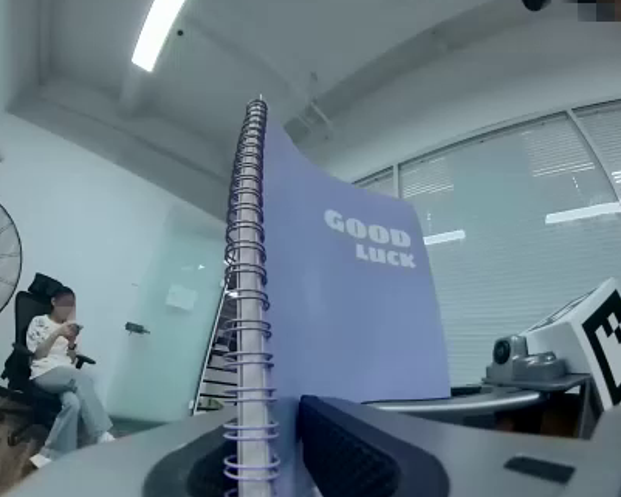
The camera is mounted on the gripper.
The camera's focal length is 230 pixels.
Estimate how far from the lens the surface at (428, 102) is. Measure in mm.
Close to 1533 mm.
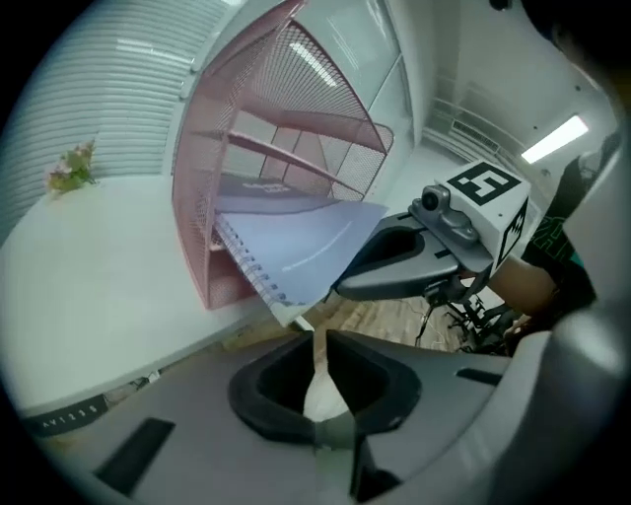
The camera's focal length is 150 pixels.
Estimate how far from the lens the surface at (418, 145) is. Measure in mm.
Close to 2150 mm.
